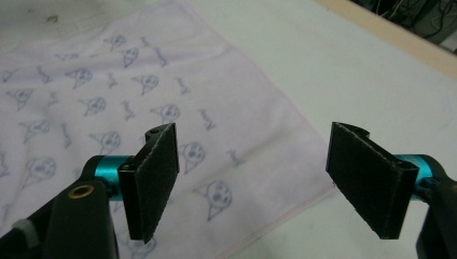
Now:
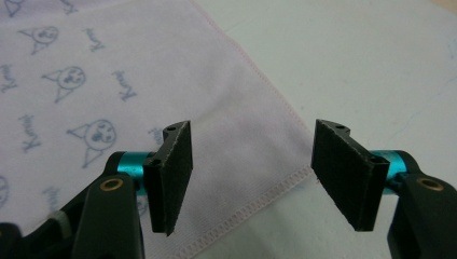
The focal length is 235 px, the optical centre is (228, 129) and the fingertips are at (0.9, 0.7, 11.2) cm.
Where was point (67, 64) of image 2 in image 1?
[166, 102]
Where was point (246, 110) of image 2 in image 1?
[294, 141]
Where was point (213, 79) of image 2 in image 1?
[269, 117]
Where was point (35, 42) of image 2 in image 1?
[143, 86]
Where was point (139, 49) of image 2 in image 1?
[215, 93]
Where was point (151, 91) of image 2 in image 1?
[226, 124]
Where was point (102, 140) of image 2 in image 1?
[195, 156]
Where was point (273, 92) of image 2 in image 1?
[311, 129]
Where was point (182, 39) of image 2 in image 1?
[245, 88]
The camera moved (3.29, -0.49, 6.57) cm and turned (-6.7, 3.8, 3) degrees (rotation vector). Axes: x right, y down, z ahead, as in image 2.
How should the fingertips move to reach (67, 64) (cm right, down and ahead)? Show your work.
In image 1: (166, 102)
Lens distortion: small
With the camera's turn undone = (166, 102) rotated by (6.7, -3.8, -3) degrees = (145, 77)
Shift in x = 145 - 67 = 78 px
Pixels from centre = 145 - 228 = -83 px
Depth = (focal length * move right - pixels from centre * move ahead) / shift = (235 * 3.29 - (-83) * 6.57) / 78 = (773.15 - (-545.31)) / 78 = 1318.46 / 78 = 16.9 cm
Right of the camera = (x - centre x) * depth / focal length = (67 - 228) * 16.9 / 235 = -11.6 cm
Down from the camera = (y - centre y) * depth / focal length = (64 - 129) * 16.9 / 235 = -4.7 cm
Offset = (right, down, depth) - fingertips = (-11.6, -4.7, 16.9) - (0.9, 0.7, 11.2) = (-12.5, -5.4, 5.7) cm
Would the fingertips close on that exact spot? no
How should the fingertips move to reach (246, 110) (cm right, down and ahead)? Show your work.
In image 1: (294, 141)
Lens distortion: small
With the camera's turn undone = (294, 141) rotated by (6.7, -3.8, -3) degrees = (277, 110)
Shift in x = 277 - 246 = 31 px
Pixels from centre = 277 - 228 = 49 px
Depth = (focal length * move right - pixels from centre * move ahead) / shift = (235 * 3.29 - 49 * 6.57) / 31 = (773.15 - 321.93) / 31 = 451.22 / 31 = 14.6 cm
Right of the camera = (x - centre x) * depth / focal length = (246 - 228) * 14.6 / 235 = 1.1 cm
Down from the camera = (y - centre y) * depth / focal length = (110 - 129) * 14.6 / 235 = -1.2 cm
Offset = (right, down, depth) - fingertips = (1.1, -1.2, 14.6) - (0.9, 0.7, 11.2) = (0.2, -1.9, 3.4) cm
Would the fingertips close on that exact spot? no
